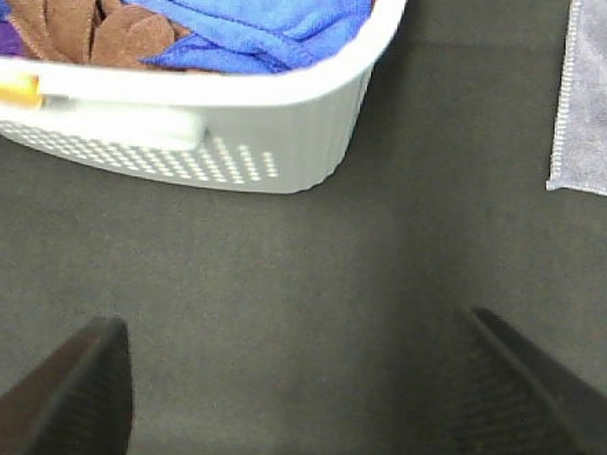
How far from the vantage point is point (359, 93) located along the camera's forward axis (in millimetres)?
299

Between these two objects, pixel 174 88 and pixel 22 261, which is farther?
pixel 22 261

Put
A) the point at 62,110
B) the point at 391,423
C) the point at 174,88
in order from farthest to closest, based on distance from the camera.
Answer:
the point at 391,423 → the point at 62,110 → the point at 174,88

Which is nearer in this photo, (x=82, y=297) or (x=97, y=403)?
(x=97, y=403)

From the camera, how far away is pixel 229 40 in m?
0.366

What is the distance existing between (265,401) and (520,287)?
0.524 ft

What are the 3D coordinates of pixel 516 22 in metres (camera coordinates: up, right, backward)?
(0.130, 0.135, -0.432)

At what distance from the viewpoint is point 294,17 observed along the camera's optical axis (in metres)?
0.367

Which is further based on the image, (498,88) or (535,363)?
(498,88)

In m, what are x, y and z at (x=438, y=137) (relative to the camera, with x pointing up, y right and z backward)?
(0.056, 0.083, -0.419)

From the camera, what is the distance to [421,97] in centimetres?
42.5

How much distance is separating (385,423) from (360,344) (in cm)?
4.4

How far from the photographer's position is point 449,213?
0.410m

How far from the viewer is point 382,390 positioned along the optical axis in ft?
1.282

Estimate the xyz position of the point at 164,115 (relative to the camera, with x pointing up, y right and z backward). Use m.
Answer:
(0.042, -0.052, -0.253)

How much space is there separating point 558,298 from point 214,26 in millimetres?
248

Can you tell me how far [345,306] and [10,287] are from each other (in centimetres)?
20.0

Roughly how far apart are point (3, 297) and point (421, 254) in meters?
0.250

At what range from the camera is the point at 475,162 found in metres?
0.415

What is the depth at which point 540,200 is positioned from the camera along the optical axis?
41.0cm

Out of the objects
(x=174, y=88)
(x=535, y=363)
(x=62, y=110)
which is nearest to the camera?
(x=535, y=363)

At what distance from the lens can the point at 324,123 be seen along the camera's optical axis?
27.9 cm
